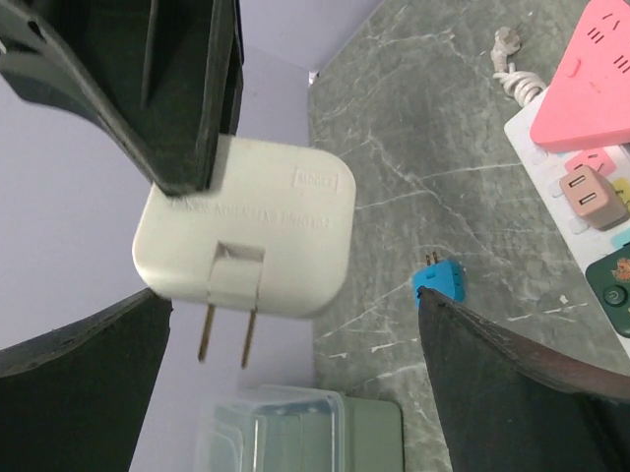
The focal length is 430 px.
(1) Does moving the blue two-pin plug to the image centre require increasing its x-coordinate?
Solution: No
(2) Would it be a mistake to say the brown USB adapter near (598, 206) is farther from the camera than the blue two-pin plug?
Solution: Yes
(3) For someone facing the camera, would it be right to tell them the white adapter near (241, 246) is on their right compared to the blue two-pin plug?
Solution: Yes
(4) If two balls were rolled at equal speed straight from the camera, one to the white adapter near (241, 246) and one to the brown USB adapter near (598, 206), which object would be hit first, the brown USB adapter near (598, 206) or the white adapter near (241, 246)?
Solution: The white adapter
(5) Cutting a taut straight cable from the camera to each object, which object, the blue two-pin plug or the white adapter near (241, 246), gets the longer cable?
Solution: The blue two-pin plug
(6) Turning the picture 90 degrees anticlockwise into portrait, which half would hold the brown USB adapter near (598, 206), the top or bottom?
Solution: Top
